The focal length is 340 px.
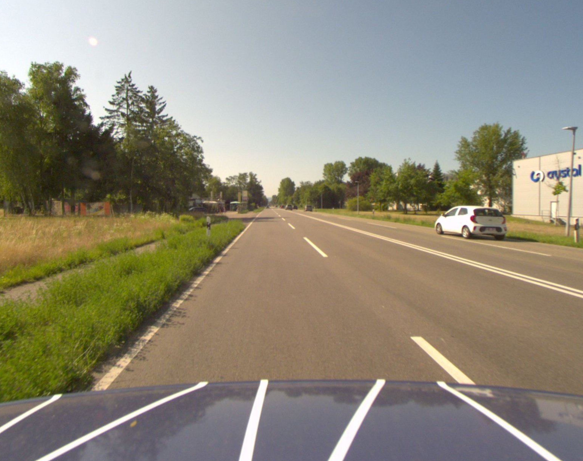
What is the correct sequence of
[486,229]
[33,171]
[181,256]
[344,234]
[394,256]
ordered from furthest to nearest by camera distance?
[33,171] > [344,234] > [486,229] > [394,256] > [181,256]

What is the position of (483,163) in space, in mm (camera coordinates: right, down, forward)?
(37152, -13263, 70246)

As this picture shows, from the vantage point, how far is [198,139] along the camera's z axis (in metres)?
42.7

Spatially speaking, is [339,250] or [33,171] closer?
[339,250]

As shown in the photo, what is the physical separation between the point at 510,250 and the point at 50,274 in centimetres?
1445

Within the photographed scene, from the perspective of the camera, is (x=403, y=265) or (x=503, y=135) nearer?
(x=403, y=265)

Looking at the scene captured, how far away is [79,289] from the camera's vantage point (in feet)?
16.0

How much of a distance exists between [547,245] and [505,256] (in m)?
5.39

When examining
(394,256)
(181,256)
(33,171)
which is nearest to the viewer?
(181,256)

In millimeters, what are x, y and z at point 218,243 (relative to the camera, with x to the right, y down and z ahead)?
(-2758, 468, 12682)

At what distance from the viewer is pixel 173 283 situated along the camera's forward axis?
240 inches

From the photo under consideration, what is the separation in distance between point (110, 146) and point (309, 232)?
98.1ft

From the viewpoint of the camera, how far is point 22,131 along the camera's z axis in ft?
110

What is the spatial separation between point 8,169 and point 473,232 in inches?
1682

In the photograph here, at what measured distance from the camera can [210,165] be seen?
145 feet

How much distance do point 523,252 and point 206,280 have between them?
1088 centimetres

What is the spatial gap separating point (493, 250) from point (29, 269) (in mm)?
14686

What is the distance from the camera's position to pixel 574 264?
996cm

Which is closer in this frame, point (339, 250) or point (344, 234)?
point (339, 250)

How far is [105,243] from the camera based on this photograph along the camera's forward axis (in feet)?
44.3

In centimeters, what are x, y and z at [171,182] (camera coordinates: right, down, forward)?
(-1369, -545, 3767)

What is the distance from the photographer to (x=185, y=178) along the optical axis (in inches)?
1562

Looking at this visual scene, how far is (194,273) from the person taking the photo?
7763 millimetres
